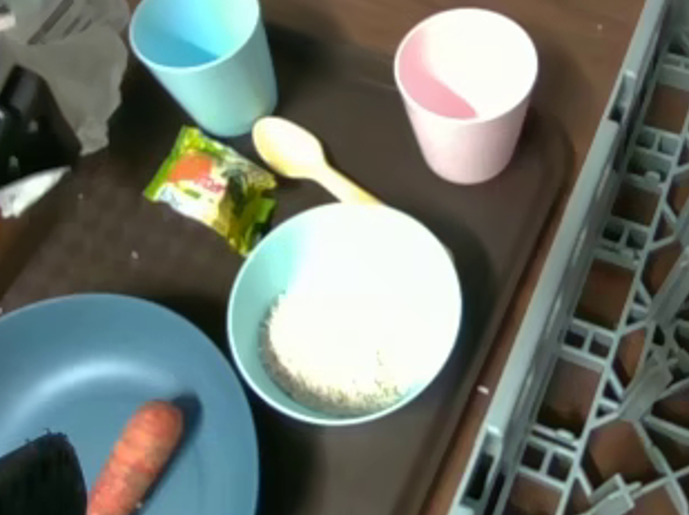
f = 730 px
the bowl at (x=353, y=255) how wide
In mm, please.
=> 121mm
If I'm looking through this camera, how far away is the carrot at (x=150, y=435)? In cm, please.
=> 36.8cm
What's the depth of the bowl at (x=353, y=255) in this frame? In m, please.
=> 0.411m
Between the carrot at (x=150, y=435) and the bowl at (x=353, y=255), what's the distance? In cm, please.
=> 14.1cm
